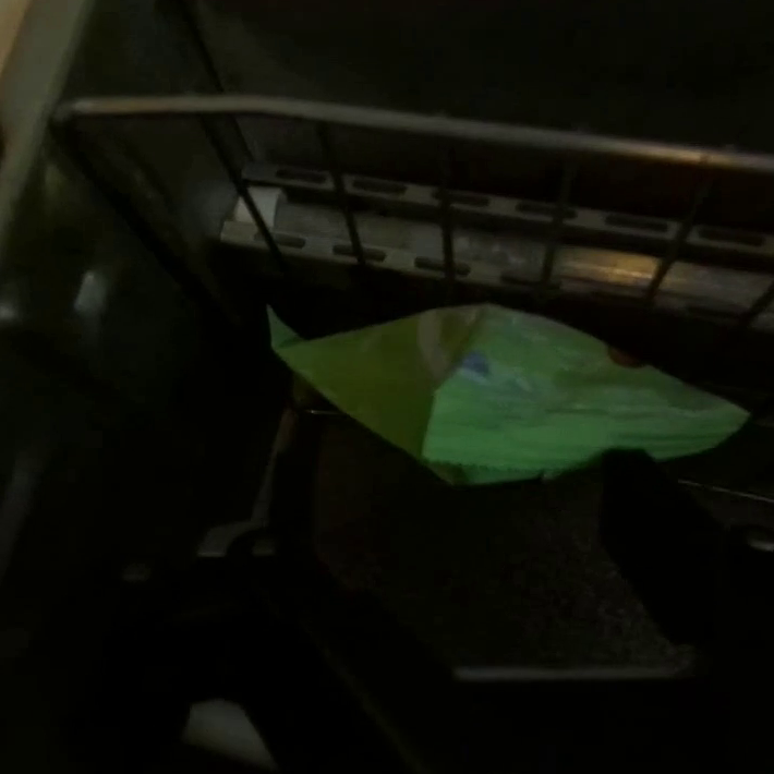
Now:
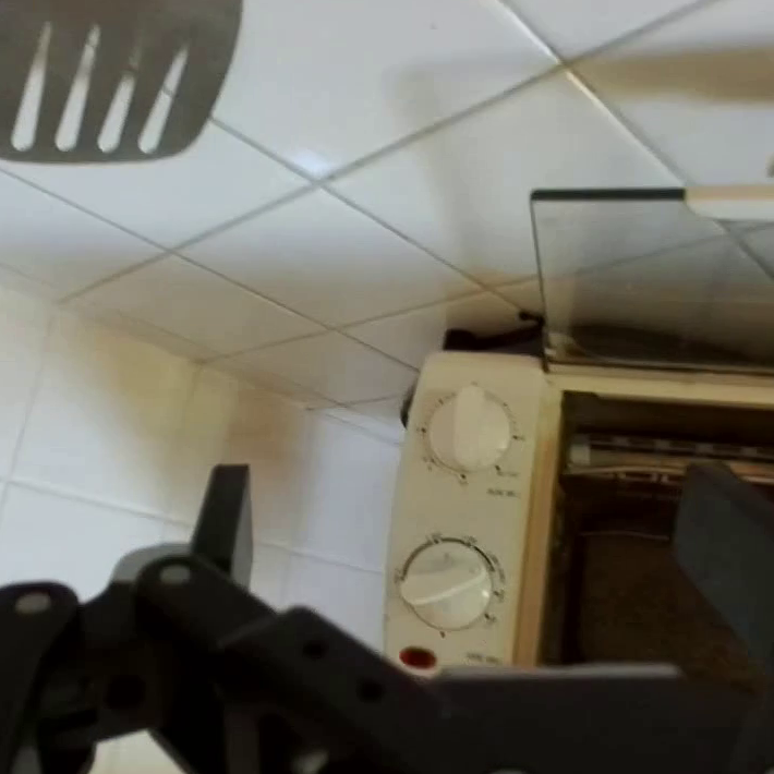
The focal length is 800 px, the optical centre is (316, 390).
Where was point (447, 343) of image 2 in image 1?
out of view
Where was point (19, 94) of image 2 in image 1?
out of view
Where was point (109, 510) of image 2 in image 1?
out of view
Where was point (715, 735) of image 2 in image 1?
on the gripper
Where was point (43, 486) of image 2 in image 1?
out of view
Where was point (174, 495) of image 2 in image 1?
out of view
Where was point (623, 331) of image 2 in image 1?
out of view
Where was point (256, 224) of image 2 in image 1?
out of view
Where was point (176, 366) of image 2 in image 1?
out of view
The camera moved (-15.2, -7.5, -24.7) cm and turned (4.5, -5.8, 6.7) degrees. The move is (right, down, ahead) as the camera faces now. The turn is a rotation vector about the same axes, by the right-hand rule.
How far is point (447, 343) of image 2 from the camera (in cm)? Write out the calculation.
Same point in image 1: out of view, so can't triangulate
Estimated depth ≈ 43.8 cm
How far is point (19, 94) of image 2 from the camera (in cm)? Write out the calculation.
Same point in image 1: out of view, so can't triangulate
Estimated depth ≈ 22.8 cm
